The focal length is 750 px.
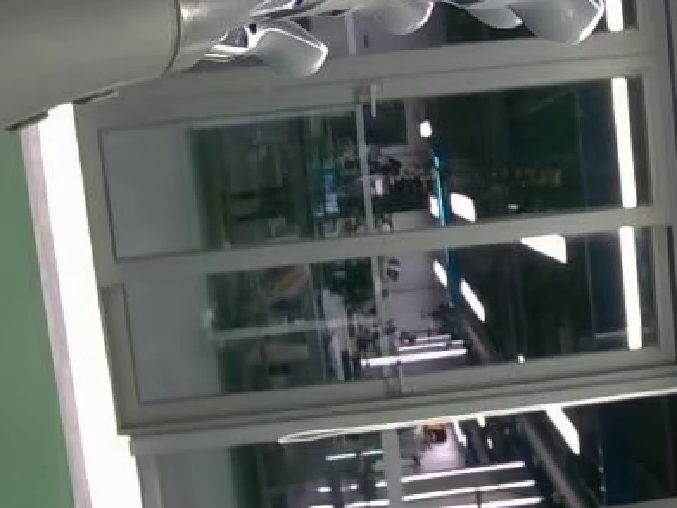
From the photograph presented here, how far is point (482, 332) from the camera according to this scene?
8.844ft

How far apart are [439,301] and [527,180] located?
53.9 cm

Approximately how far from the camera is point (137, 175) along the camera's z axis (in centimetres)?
269.2

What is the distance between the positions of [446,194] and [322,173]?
45.1 cm

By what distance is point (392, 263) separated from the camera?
8.836 feet

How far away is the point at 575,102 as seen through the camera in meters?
2.56

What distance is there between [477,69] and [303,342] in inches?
45.70

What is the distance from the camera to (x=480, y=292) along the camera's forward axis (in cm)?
267.9

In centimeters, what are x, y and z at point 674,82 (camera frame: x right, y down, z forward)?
(115.7, -59.1, 244.1)

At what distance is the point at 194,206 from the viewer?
271.3cm

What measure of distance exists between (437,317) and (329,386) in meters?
0.47

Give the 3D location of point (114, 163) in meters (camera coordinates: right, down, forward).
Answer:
(-0.780, -0.321, 2.679)

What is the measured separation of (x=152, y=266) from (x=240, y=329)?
1.265 feet

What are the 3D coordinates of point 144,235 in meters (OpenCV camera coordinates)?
(-0.686, -0.067, 2.725)

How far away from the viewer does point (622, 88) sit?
8.267 feet

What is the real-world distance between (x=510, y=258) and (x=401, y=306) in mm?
431

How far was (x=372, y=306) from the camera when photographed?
2.72 metres

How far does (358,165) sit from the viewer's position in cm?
264.7
